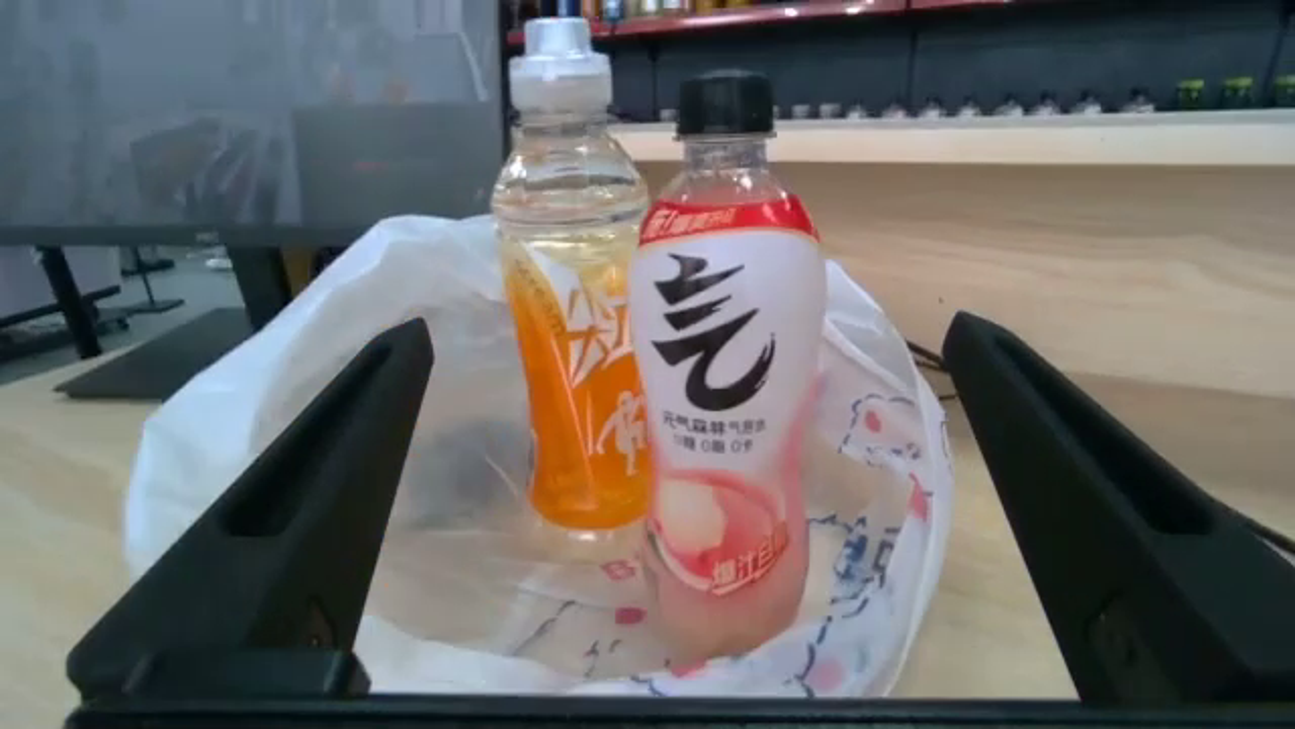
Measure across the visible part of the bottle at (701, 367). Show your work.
Actual size ≈ 5.7 cm
Edges: (640, 367), (816, 367)
Size in pixels = 816 - 640 = 176 px
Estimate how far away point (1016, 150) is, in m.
0.343
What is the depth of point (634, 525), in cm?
31.4
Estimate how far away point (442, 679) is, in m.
0.229
